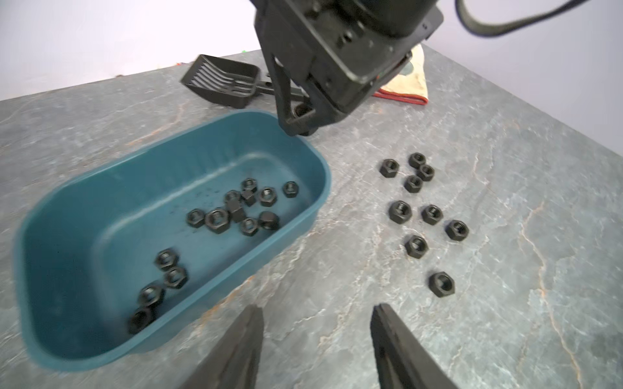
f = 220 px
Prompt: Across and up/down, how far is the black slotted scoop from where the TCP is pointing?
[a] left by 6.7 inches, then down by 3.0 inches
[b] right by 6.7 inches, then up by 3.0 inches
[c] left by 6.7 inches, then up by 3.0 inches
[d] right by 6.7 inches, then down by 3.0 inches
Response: c

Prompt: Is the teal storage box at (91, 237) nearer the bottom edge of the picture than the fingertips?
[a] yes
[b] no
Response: b

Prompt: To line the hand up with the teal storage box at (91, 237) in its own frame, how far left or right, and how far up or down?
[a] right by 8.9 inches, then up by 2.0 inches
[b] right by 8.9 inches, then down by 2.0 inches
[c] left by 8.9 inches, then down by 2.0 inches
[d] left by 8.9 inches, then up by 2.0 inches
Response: c

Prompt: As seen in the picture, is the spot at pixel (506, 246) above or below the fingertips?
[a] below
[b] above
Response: b

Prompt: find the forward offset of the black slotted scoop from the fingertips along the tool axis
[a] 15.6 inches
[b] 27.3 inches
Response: a

